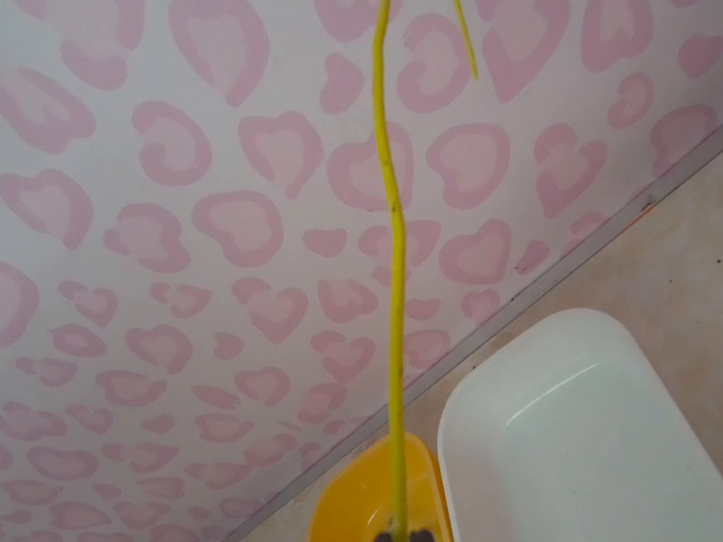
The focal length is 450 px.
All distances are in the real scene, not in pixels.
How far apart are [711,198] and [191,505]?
27.31 inches

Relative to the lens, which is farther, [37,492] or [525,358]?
[37,492]

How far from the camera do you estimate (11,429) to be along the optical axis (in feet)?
1.688

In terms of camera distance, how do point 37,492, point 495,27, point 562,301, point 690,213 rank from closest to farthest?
point 495,27 < point 690,213 < point 562,301 < point 37,492

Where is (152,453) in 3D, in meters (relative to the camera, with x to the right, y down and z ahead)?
(-0.251, 0.209, 0.563)

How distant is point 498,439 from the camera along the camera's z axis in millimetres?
364

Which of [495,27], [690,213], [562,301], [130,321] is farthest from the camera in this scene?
[130,321]

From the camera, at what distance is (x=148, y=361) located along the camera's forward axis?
0.474m

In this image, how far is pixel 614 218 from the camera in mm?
408

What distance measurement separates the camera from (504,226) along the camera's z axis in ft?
1.348

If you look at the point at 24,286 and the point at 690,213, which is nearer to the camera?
the point at 690,213

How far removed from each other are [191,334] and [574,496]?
0.364 meters

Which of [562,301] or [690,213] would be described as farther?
[562,301]

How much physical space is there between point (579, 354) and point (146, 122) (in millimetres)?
352

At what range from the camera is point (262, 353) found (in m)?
0.480

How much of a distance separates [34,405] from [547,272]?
54.5 cm

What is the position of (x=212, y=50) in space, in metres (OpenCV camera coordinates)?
(-0.095, -0.134, 0.314)

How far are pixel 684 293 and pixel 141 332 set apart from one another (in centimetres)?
46.9

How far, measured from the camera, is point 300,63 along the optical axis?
1.054 ft

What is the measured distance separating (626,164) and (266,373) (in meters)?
0.402

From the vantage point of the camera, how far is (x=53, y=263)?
40.2 cm

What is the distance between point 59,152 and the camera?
13.70 inches

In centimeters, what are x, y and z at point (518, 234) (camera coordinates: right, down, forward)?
(15.0, -3.1, 41.6)
